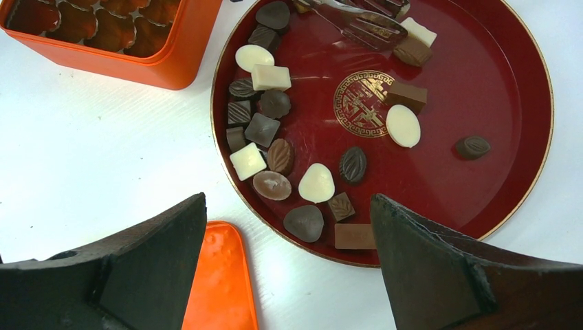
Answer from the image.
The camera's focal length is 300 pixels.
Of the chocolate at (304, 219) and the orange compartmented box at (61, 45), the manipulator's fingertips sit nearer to the chocolate.
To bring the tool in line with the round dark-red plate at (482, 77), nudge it right.
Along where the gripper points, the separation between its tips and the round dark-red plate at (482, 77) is 164 millimetres.
